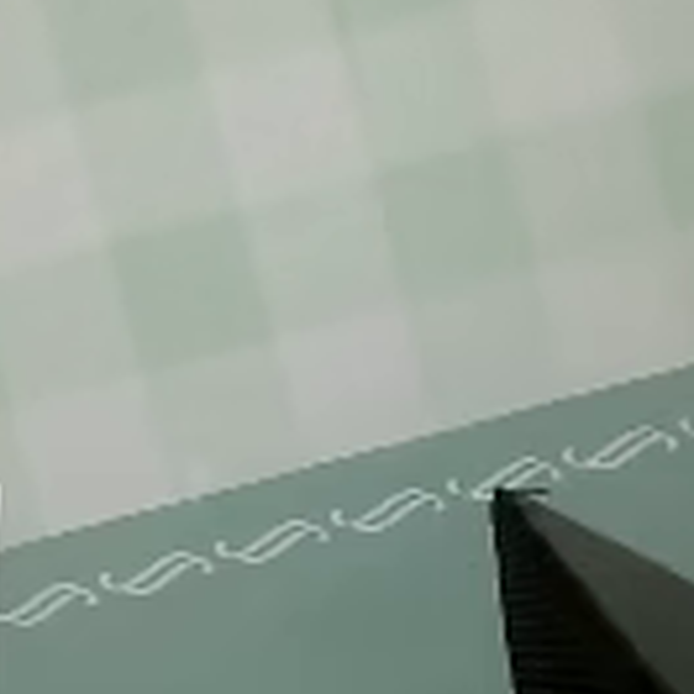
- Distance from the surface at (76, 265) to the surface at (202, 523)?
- About 8.4 centimetres.
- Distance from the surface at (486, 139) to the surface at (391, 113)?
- About 2.8 centimetres.
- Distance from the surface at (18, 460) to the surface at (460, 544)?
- About 13.3 centimetres.
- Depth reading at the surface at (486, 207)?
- About 37.0 centimetres.
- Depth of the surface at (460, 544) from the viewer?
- About 37.8 centimetres.
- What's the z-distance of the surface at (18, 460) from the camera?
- About 36.6 centimetres.
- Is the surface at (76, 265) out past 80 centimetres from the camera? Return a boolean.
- False
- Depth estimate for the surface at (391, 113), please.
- About 36.6 centimetres.
